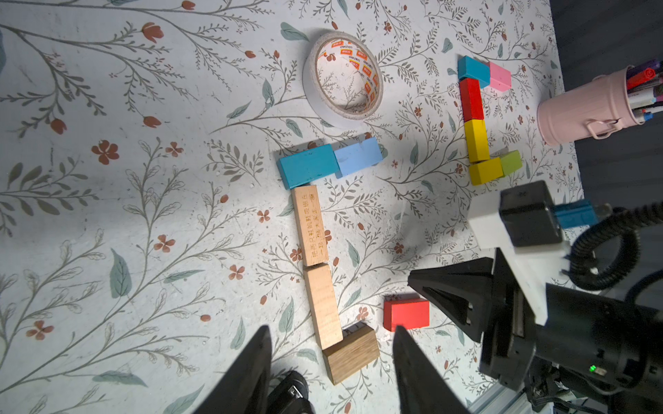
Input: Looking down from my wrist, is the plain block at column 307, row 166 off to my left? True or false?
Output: True.
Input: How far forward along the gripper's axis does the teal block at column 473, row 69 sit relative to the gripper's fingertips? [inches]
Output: 13.8 in.
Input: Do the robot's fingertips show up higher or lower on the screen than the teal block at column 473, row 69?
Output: Lower.
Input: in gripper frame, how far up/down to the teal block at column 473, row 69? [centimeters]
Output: 10.3 cm up.
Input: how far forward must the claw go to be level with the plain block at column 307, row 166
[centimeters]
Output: 16.3 cm.
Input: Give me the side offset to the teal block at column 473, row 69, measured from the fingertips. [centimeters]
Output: 22.2 cm right.
